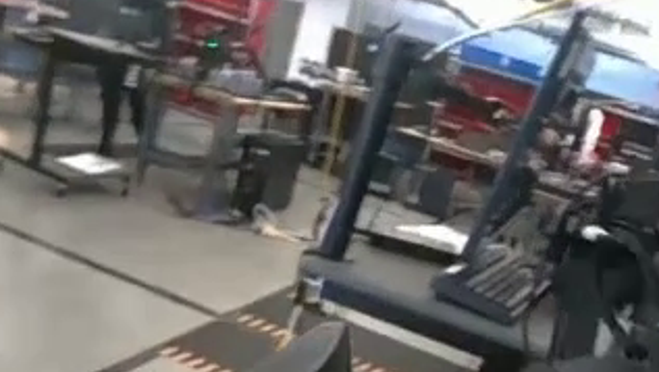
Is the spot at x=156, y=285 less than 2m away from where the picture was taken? no
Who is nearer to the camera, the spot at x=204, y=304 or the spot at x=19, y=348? spot at x=19, y=348
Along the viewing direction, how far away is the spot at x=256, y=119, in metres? 5.56
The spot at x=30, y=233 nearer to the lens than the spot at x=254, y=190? yes
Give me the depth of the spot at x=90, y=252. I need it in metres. 3.87
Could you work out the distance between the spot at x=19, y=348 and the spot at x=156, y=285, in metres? 0.94
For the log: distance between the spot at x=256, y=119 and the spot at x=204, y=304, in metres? 2.32
